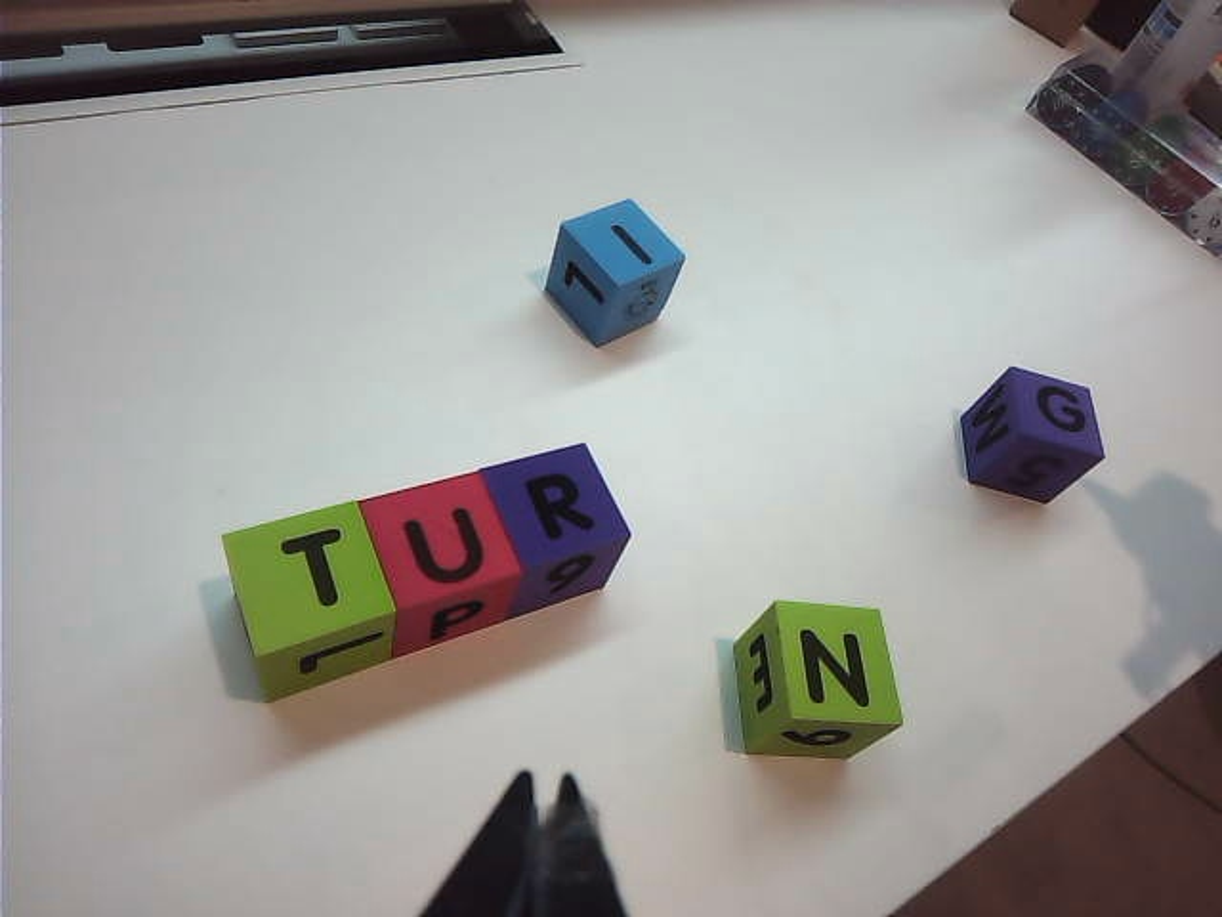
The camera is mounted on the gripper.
The breadth of the purple block near (1033, 440) is about 3.1 inches.
Edge to edge, the blue block near (613, 276) spans 2.8 inches.
The z-distance from the camera to the purple block near (1033, 440) is 18.5 inches.
